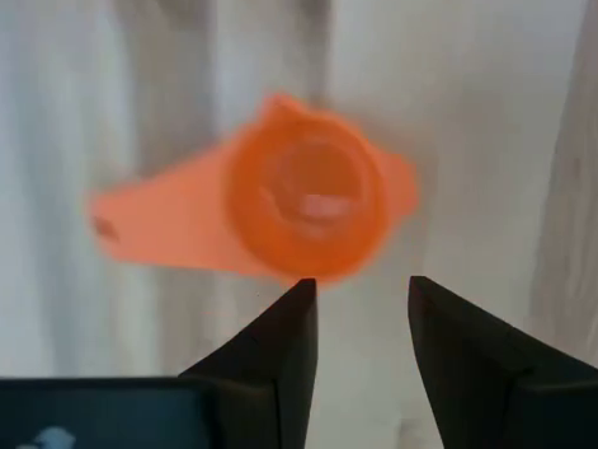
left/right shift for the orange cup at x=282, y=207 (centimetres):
left 2.6
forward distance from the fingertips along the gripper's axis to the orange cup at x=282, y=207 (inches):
2.3
